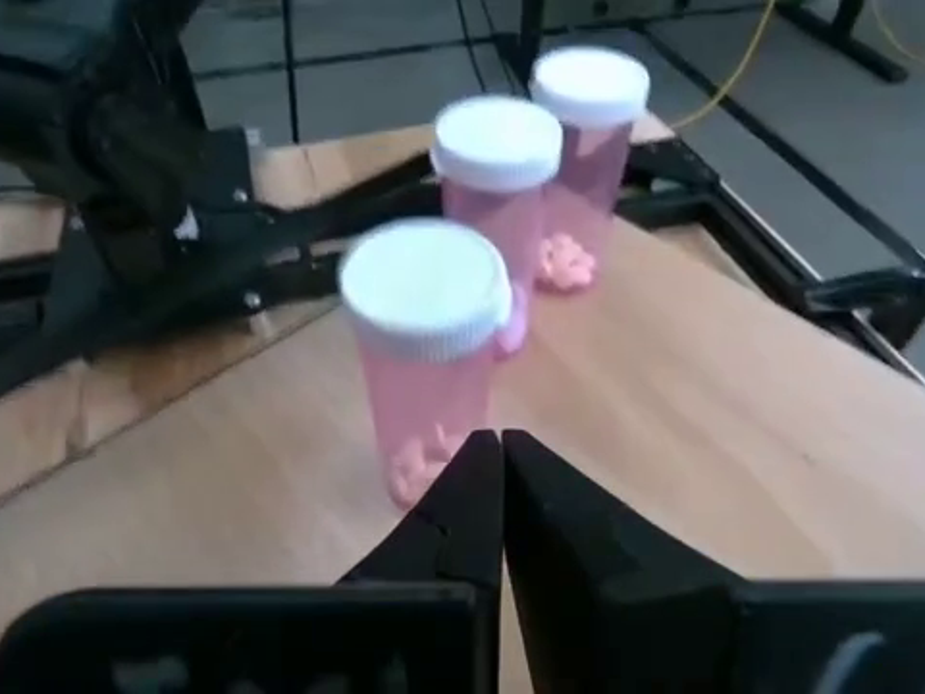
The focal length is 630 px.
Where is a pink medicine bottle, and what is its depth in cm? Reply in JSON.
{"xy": [592, 83], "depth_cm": 14.1}
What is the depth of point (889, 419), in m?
0.151
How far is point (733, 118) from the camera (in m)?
2.180
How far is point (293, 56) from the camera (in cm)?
250.5
